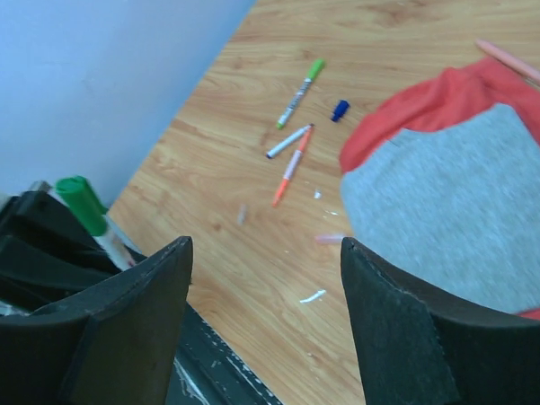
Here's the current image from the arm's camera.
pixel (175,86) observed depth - 844 millimetres.
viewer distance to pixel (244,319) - 445 millimetres.
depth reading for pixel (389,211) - 362 millimetres.
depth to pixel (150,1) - 748 millimetres.
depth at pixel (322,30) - 639 millimetres.
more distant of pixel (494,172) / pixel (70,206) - Pixel (494,172).
